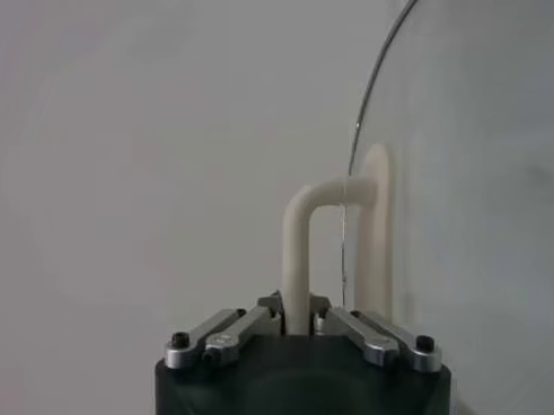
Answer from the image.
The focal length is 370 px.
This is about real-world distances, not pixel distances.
Work out how far point <11, 28> is from point <204, 84>. Tell me briefly.
Answer:
~290 mm
distance camera point <107, 370>
Answer in a sentence.
Answer:
It's roughly 580 mm from the lens.
distance from camera to point <190, 135>? Tell me briefly.
Answer:
Roughly 556 mm.
Can you tell how far point <66, 202> is from the camera? Tell me briefly.
Answer:
Roughly 559 mm.
How far apart are point <177, 169> and point <190, 135> in real space, point to point? Tell me briefly.
Answer:
Close to 54 mm.
For this image, determine the depth of point <11, 28>. Answer in a sentence.
Answer:
Point <11, 28> sits about 537 mm away.
Say the depth of point <204, 84>. Tell me briefly.
Answer:
About 550 mm.
